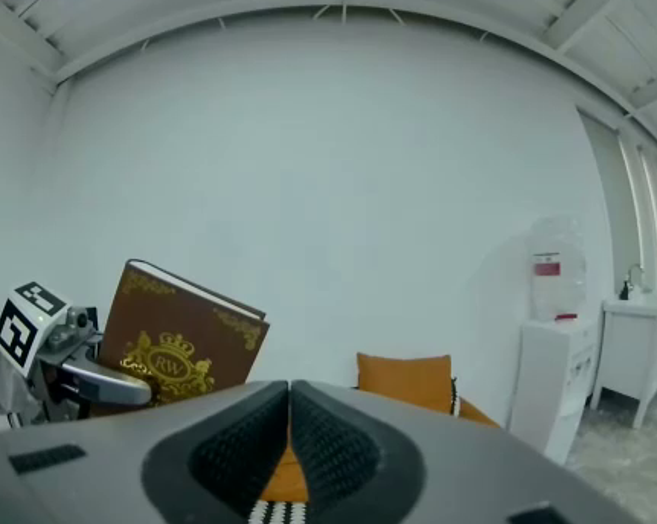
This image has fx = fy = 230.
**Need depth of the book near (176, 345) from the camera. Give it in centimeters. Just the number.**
18.2

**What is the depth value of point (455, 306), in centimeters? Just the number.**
99.5

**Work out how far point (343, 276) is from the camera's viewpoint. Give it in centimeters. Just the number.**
94.7

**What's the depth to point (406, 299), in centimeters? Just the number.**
97.1

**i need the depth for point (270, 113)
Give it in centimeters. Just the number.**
95.7

